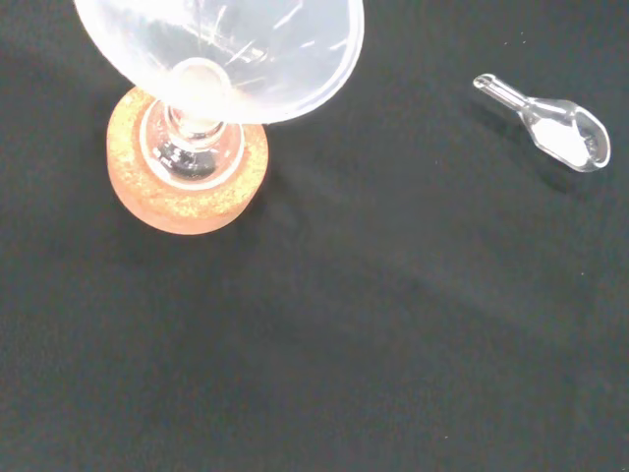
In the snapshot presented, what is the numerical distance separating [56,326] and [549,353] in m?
0.28

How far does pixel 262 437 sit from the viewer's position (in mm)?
299

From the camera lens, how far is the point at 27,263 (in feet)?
0.94

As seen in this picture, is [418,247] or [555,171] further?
[555,171]

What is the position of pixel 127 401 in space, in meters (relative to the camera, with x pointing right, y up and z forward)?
(-0.089, -0.077, 0.284)

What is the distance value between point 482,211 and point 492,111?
73 mm

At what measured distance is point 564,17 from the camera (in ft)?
1.47

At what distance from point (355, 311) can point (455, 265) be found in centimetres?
7.3

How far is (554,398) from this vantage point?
1.179 ft

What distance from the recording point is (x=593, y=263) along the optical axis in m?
0.40

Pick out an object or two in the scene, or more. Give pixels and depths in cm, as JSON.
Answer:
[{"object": "round-bottom flask", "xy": [193, 150], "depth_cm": 28.0}]

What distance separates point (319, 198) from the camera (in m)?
0.34

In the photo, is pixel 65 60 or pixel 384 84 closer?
pixel 65 60

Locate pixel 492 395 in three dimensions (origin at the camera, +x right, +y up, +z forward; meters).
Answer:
(0.101, -0.091, 0.347)

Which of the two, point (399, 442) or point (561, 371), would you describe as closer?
point (399, 442)

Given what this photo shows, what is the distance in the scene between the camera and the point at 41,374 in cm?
27.6

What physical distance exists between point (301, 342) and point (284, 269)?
40 millimetres

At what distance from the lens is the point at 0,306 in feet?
0.91
